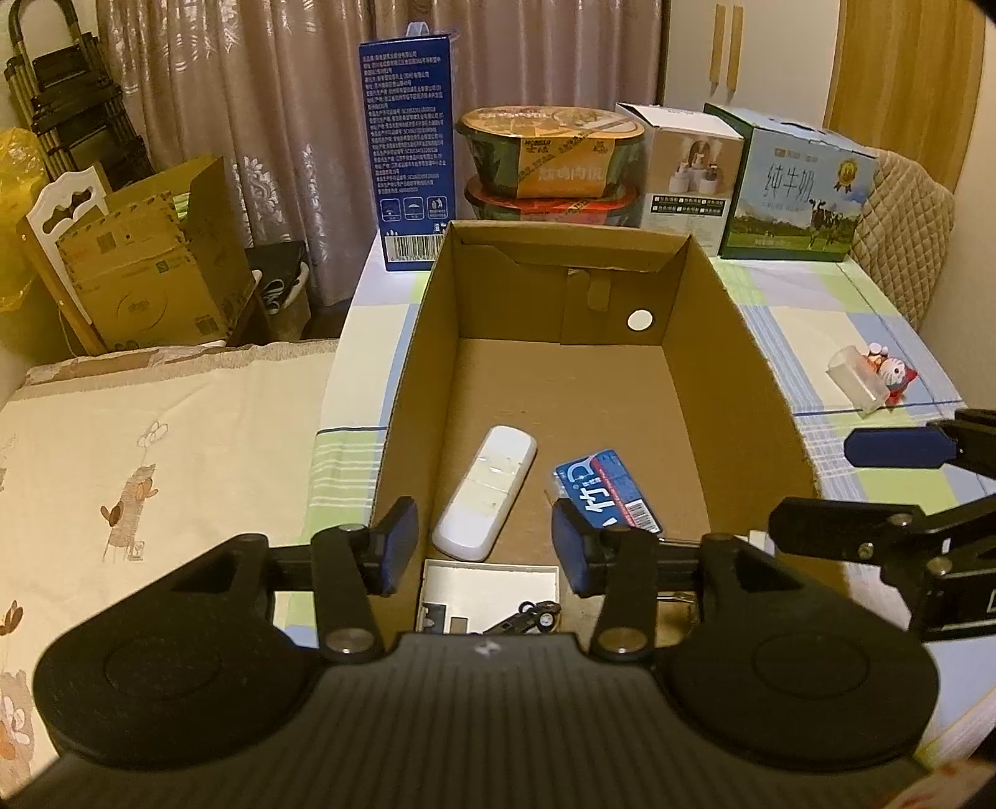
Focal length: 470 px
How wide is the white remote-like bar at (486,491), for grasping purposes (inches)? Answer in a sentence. Side to side, the width of the white remote-like bar at (486,491) is about 1.6 inches.
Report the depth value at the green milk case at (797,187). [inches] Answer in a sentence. The distance from the camera to the green milk case at (797,187) is 19.2 inches.
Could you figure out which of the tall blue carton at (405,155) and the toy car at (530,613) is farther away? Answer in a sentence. Of the pair the tall blue carton at (405,155) and the toy car at (530,613), the one farther out is the tall blue carton.
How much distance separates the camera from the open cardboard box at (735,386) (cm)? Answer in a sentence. Measured from the camera, the open cardboard box at (735,386) is 28.4 centimetres away.
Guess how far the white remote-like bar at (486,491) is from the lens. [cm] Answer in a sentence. The estimated depth of the white remote-like bar at (486,491) from the camera is 32.0 centimetres.
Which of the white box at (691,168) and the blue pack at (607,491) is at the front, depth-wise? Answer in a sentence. Of the blue pack at (607,491) and the white box at (691,168), the one nearer the lens is the blue pack.
